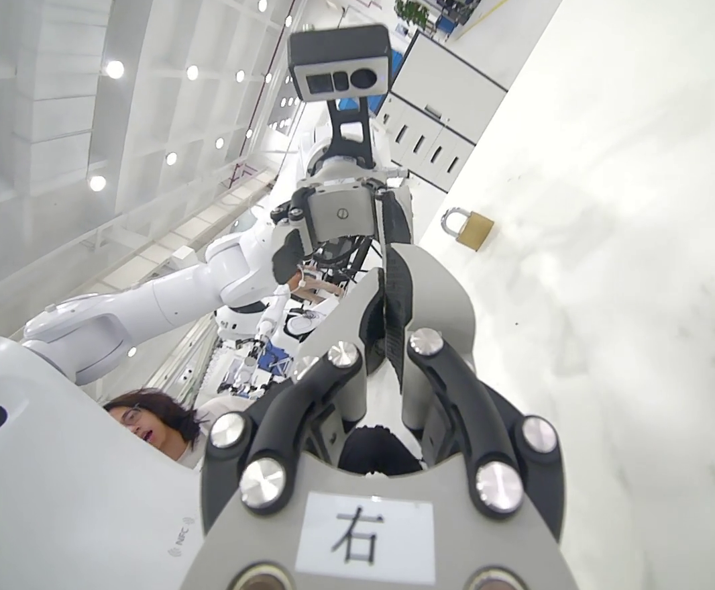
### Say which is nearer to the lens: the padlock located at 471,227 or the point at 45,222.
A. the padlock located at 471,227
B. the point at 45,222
A

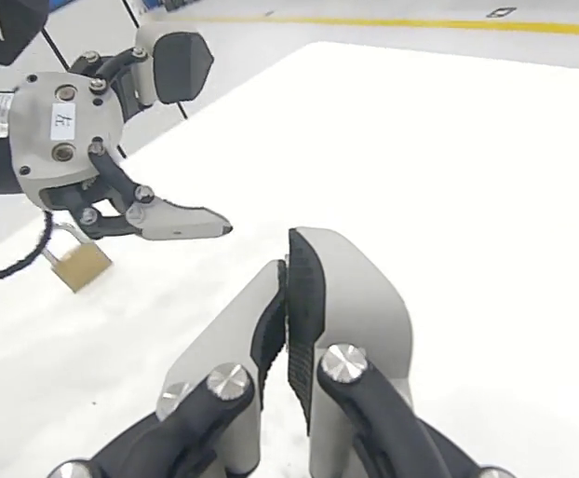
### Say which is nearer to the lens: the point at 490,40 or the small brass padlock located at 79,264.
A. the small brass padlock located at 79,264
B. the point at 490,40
A

